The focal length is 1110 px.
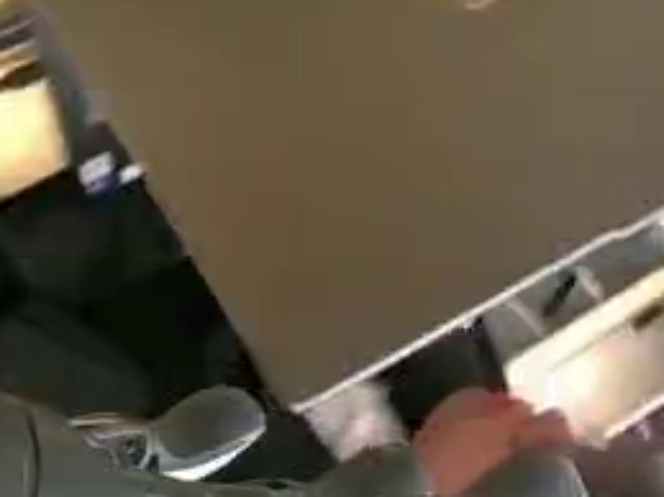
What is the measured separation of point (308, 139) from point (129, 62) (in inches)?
3.31

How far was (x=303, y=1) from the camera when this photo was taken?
0.47 meters

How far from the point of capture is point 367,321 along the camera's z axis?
380 millimetres

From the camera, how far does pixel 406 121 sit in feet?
1.41

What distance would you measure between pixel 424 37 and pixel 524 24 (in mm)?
43

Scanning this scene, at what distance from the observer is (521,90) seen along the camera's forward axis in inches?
17.18

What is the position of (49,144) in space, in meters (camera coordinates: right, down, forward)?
(-0.164, -0.061, 0.655)

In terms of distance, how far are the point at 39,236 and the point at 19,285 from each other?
3.5 cm

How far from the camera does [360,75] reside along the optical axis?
44.4 cm

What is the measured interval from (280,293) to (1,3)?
0.772 feet

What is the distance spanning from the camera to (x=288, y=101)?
438mm

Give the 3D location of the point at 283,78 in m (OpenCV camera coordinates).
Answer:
(-0.019, -0.069, 0.445)

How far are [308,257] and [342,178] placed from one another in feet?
0.12

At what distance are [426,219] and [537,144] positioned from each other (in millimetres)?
56

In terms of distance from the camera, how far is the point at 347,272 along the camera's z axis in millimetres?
391

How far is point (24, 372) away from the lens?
622mm

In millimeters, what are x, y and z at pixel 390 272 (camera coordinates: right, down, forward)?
(21, 8, 390)

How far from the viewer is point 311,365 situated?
371 millimetres
